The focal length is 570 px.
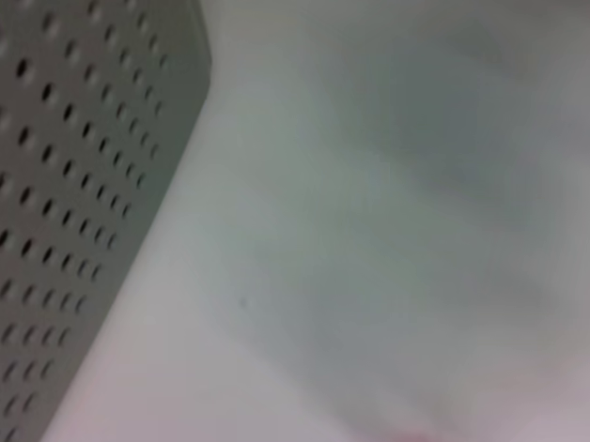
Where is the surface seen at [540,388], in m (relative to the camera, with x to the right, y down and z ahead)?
(0.084, 0.058, 0.199)

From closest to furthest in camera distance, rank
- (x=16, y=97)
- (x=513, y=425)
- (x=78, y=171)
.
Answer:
(x=16, y=97) < (x=78, y=171) < (x=513, y=425)

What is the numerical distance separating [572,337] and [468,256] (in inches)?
1.74

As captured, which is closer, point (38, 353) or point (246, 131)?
point (38, 353)

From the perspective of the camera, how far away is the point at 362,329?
0.204 meters

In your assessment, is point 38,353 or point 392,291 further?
point 392,291

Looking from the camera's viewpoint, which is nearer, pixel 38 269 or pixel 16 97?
pixel 16 97

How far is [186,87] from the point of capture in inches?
7.40

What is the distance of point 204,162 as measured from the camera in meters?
0.218

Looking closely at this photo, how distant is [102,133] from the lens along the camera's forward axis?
0.144m

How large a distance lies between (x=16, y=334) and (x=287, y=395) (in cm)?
9.4

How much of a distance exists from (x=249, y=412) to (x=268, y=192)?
0.079 meters

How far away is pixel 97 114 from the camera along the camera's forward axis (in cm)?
13.8

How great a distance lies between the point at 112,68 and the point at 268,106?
92 millimetres

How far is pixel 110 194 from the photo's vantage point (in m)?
0.160

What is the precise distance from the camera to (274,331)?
0.671 feet

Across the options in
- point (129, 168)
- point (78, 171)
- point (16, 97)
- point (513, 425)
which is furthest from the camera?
point (513, 425)

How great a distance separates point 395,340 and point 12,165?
0.453ft

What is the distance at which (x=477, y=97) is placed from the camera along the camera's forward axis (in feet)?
0.723

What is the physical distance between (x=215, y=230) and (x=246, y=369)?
0.169ft

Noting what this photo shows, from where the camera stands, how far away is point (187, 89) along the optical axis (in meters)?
0.190

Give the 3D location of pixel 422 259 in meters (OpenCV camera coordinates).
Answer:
(0.046, 0.014, 0.208)

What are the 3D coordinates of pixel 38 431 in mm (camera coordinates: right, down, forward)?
(-81, 66, 181)
